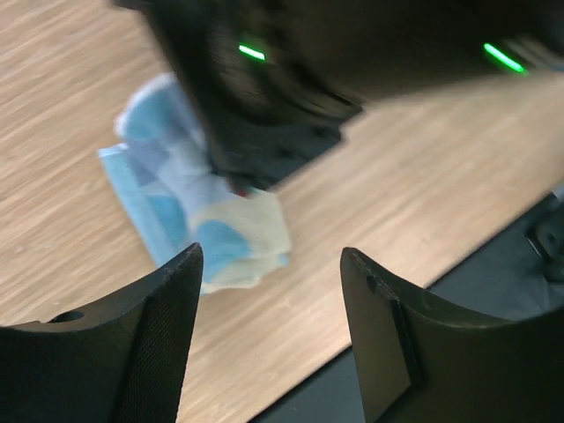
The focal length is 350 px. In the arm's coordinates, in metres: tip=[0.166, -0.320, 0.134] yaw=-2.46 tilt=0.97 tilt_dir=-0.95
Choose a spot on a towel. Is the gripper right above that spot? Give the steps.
Towel: at (179, 204)
Spot straight below the gripper: (263, 251)
Offset right in the picture ≈ -0.060 m
Offset up in the picture ≈ 0.032 m
Picture right, in the arm's axes = (cos(yaw), sin(yaw)) = (cos(-2.46), sin(-2.46)) = (-0.777, -0.630)
Picture up, in the arm's axes = (-sin(yaw), cos(yaw)) = (0.630, -0.777)
Move = offset right · picture right + offset up · picture up = -0.060 · (-0.777, -0.630) + 0.032 · (0.630, -0.777) = (0.067, 0.013) m
Goal = tip + move = (0.166, -0.320) + (0.067, 0.013) = (0.233, -0.307) m
Length of the move = √(0.067² + 0.013²) = 0.068 m
Lined up (within 0.02 m)? 0.068 ≥ 0.02, so no
